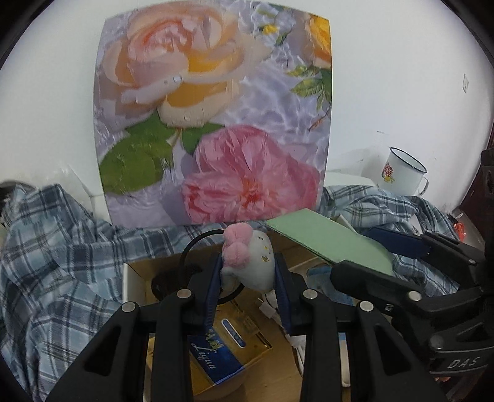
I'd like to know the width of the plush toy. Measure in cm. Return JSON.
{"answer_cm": 3.0}
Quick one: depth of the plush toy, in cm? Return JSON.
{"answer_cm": 10.2}
